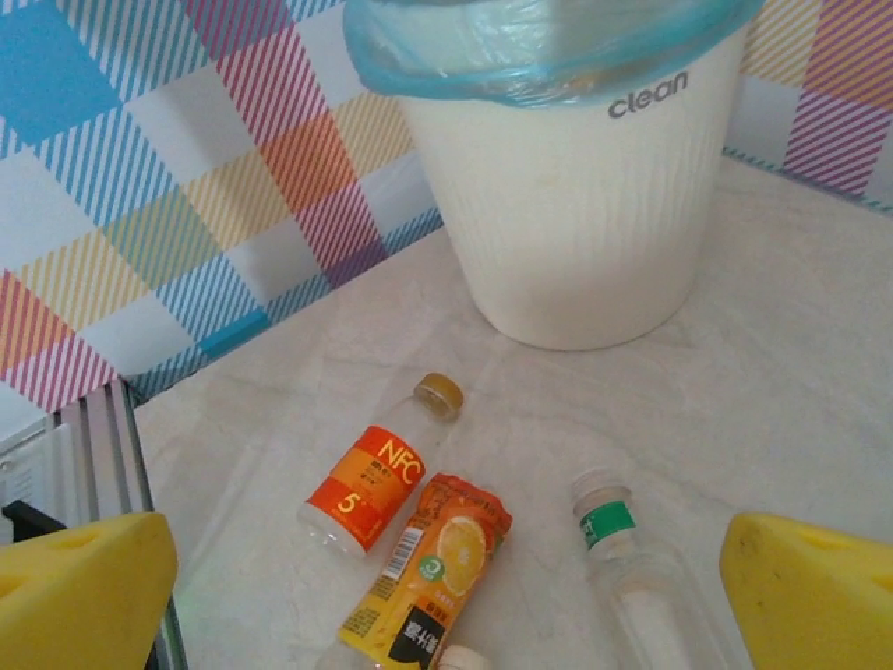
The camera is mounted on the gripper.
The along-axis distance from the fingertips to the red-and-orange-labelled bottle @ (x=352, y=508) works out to 21.6 centimetres.
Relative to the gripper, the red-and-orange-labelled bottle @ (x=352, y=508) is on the left.
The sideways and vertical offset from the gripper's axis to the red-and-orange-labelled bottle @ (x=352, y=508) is 6.3 centimetres left and 19.8 centimetres down.
